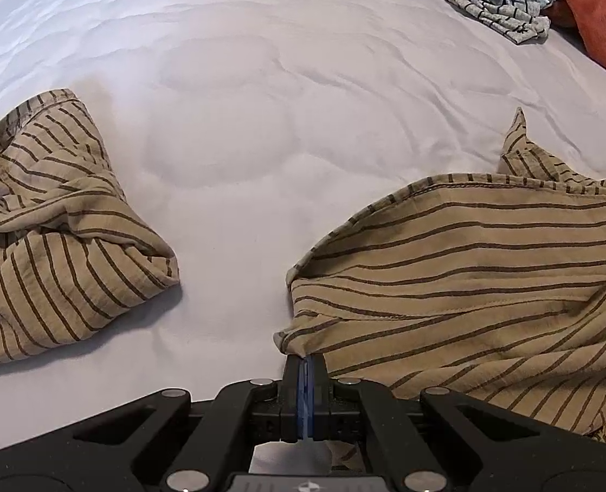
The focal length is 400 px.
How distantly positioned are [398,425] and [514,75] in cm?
45.8

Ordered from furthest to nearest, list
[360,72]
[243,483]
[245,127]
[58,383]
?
[360,72]
[245,127]
[58,383]
[243,483]

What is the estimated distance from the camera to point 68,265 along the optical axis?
0.195 m

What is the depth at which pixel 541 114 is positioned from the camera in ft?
1.157

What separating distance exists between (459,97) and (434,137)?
79 millimetres

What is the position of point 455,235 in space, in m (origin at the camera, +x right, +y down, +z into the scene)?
(0.079, -0.006, 0.200)

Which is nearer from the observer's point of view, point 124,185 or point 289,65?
point 124,185

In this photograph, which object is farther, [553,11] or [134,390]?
[553,11]

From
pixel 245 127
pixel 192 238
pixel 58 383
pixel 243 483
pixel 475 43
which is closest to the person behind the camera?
pixel 243 483

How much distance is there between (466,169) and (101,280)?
0.264m

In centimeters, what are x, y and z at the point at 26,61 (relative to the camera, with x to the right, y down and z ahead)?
(-36.5, -25.0, 40.4)

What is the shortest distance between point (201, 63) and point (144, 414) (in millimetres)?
368

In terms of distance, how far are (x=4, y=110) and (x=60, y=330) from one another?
319mm

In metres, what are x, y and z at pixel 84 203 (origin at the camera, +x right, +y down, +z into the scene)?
(-0.123, -0.025, 0.205)

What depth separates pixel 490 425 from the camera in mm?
79

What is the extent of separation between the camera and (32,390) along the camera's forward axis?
0.612 ft

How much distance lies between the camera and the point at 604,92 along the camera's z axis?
0.412 metres

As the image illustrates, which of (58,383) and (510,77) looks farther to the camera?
(510,77)

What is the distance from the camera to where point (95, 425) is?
0.072 metres

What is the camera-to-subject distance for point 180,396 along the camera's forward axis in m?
0.088

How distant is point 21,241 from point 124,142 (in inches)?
5.32

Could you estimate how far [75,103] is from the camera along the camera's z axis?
268 mm

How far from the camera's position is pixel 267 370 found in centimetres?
20.2
